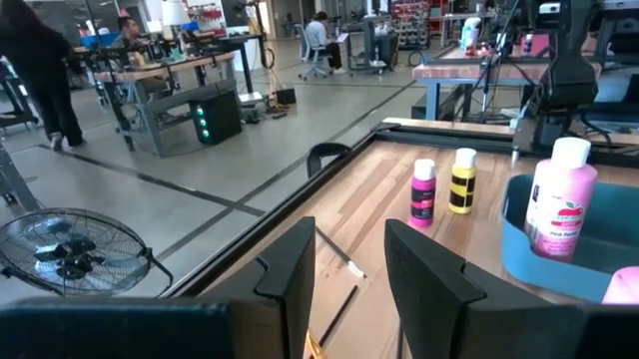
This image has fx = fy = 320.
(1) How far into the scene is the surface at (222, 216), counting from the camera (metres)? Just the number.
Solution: 2.176
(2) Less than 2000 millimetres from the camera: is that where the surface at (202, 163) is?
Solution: No
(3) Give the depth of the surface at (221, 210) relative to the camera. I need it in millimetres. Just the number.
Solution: 2246
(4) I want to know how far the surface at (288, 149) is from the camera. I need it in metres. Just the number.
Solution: 3.191
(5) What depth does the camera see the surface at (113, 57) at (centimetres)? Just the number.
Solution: 311.6
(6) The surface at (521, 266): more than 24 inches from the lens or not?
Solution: No
